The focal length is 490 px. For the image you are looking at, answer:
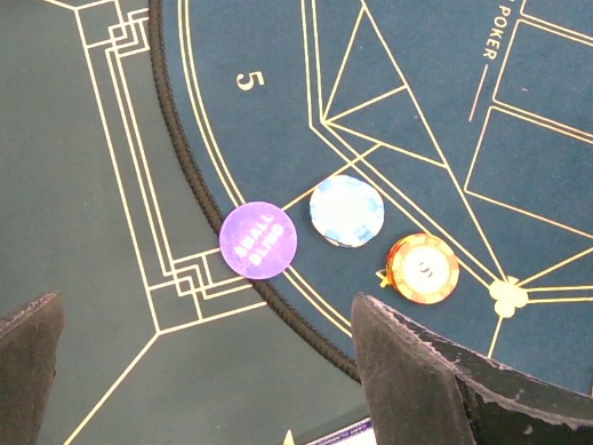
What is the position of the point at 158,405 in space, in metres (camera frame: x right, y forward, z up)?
(-0.084, 0.289, -0.111)

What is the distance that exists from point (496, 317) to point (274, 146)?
6.83 inches

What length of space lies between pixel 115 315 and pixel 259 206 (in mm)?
111

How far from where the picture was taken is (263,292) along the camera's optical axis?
0.991 feet

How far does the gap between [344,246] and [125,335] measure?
0.476ft

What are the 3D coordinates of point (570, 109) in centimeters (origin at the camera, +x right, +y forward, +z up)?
(17.6, 34.2, 7.3)

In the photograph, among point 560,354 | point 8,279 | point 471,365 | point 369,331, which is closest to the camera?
point 471,365

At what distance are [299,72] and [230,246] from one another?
0.397 feet

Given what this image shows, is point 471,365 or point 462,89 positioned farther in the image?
point 462,89

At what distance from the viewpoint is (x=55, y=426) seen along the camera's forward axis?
27.9 cm

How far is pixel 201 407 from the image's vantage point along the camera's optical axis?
292 millimetres

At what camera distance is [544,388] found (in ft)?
0.29

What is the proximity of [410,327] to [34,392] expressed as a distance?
0.10m

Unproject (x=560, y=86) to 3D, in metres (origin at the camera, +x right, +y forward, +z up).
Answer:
(0.170, 0.342, 0.089)

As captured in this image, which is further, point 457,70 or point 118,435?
point 457,70

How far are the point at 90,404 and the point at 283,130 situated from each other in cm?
20.7

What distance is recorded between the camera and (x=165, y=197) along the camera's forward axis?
302 mm

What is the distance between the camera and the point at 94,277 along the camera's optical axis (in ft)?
0.95

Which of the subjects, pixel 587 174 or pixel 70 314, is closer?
pixel 70 314

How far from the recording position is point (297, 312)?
11.96 inches

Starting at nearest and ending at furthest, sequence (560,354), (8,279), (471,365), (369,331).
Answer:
(471,365)
(369,331)
(8,279)
(560,354)

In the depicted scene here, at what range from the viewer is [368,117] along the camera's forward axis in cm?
32.2

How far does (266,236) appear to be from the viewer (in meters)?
0.30
